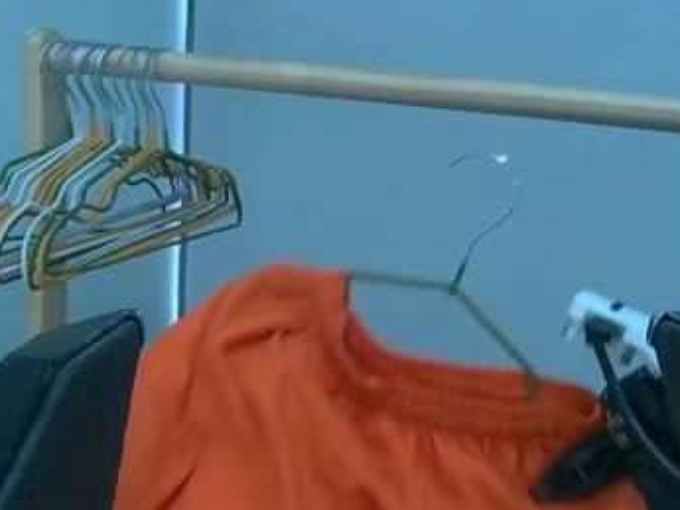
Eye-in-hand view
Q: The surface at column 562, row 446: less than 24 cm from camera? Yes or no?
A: No
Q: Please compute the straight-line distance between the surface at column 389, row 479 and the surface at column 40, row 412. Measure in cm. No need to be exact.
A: The distance is about 42 cm.
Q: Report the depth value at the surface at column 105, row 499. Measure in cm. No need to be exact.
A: 9 cm.
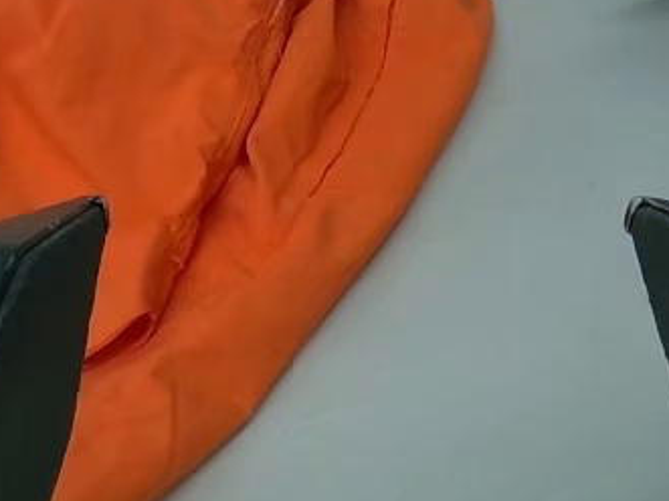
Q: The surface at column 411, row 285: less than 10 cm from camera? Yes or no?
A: No
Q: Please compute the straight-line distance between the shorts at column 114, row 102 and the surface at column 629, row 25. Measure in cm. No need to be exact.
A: The distance is about 23 cm.
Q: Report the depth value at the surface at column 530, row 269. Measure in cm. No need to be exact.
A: 27 cm.
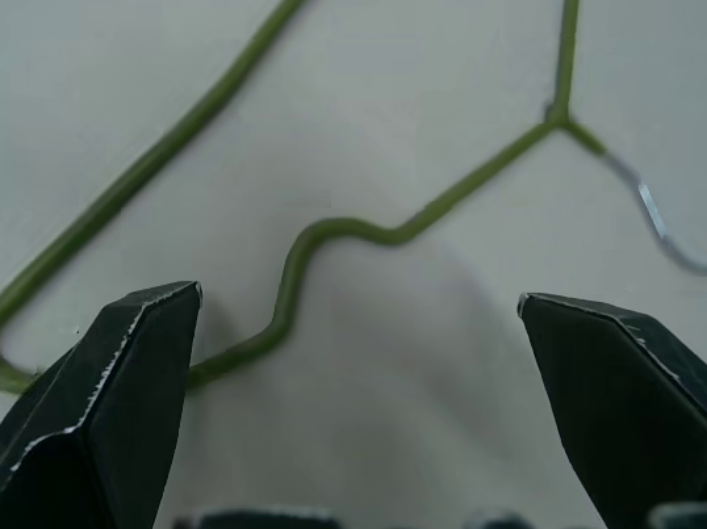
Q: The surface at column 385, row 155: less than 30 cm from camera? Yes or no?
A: Yes
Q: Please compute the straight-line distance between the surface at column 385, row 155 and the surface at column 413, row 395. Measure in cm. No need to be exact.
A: The distance is about 7 cm.
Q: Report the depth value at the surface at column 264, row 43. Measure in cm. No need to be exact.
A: 14 cm.
